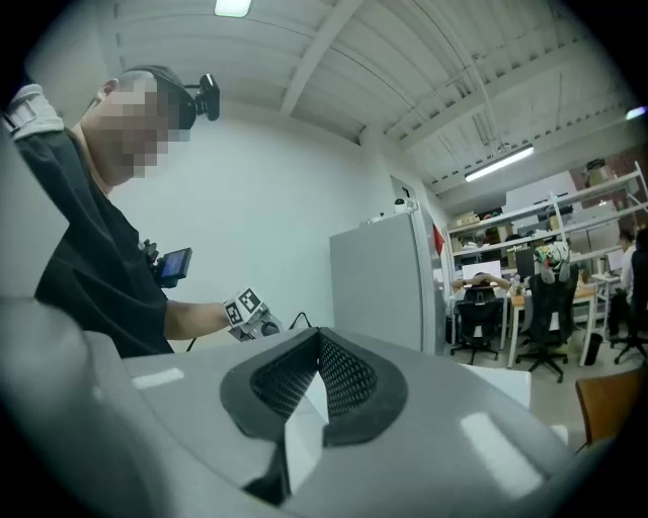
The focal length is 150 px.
How far into the scene is the surface at x=187, y=208, counting from the camera, in cm? Roughly is fine. Answer in a sentence.
It's roughly 65 centimeters from the lens.
I want to know how far the surface at x=245, y=195 is from the camera. Measure in cm. Roughly is fine. Tell me briefly.
Close to 81 centimeters.
Which one is closer to the lens, the surface at x=396, y=227 or the surface at x=332, y=137, in this image? Tell me briefly.
The surface at x=396, y=227.
distance from camera to the surface at x=292, y=232, in cm? Roughly is fine. Answer in a sentence.
It's about 92 centimeters away.
